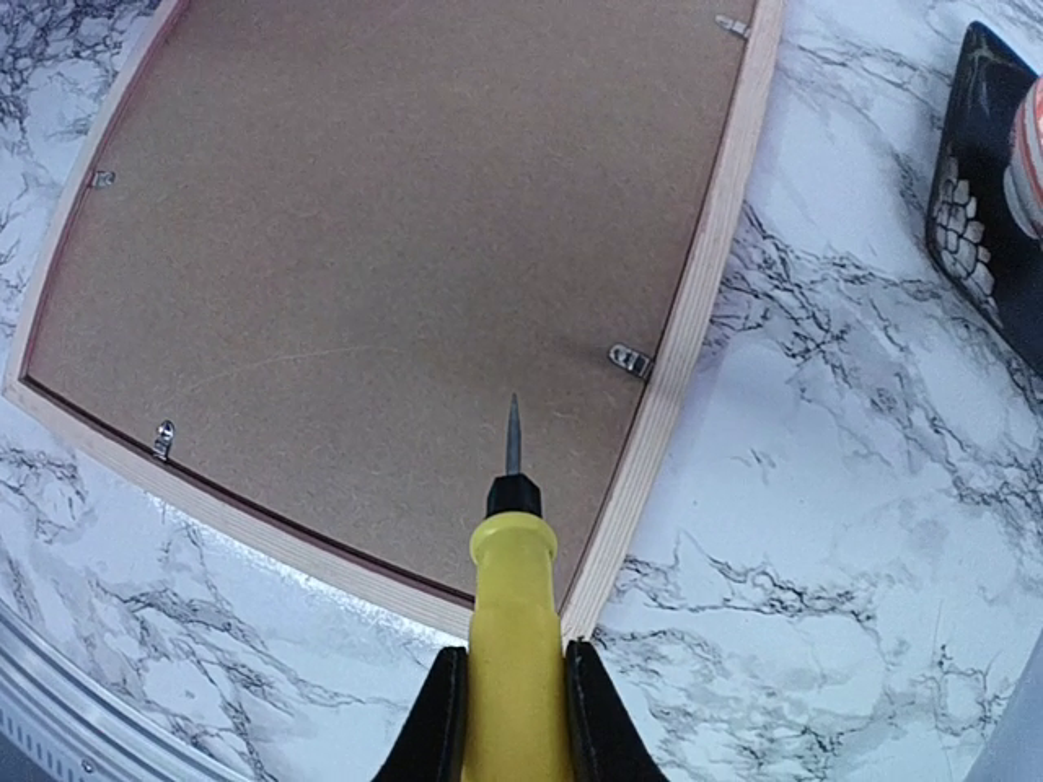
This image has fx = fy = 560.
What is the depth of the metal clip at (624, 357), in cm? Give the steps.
Physical size ≈ 1.8 cm
Edges: (609, 350), (650, 370)
Apparent size = √((650 - 609)² + (370 - 350)²) = 46 px
Distance = focal length × physical size / apparent size = 560 × 1.8 / 46 = 21.9 cm
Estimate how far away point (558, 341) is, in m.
0.221
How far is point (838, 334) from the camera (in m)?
0.229
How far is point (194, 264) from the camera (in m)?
0.229
